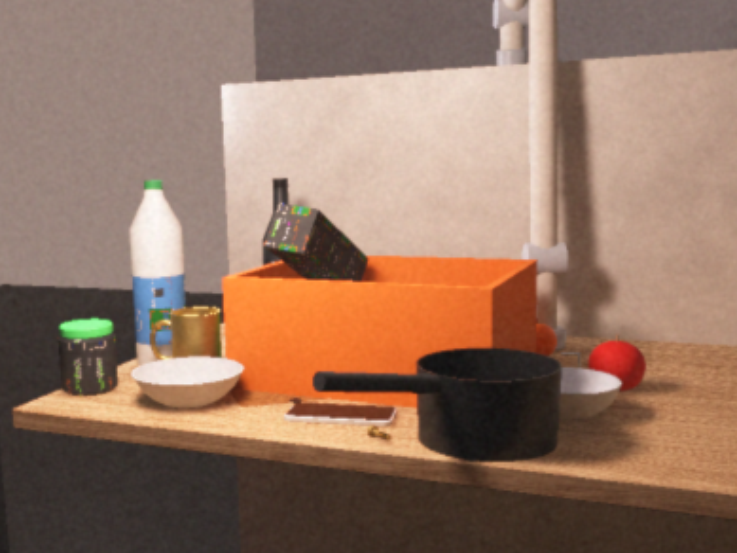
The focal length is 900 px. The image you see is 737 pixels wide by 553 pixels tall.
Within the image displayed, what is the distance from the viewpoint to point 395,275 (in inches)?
60.61

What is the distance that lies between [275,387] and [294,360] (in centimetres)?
5.4

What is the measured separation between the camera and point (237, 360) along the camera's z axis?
4.392 ft

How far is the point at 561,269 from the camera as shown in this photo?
156.6cm

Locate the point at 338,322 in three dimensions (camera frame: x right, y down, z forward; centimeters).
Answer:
(-4.4, 6.6, 127.1)

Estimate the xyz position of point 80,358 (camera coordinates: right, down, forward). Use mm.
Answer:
(-427, 123, 1294)

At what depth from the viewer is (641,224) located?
5.362 ft

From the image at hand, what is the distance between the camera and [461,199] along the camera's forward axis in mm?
1726

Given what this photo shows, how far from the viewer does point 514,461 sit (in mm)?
1039

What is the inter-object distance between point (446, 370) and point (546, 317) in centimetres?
45.4

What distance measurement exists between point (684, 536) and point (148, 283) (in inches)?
41.72

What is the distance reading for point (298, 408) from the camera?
1.219 m

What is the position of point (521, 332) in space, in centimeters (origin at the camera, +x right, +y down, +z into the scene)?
(22.5, 8.5, 137.7)

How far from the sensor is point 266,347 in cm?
131.8

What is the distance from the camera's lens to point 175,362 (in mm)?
1347
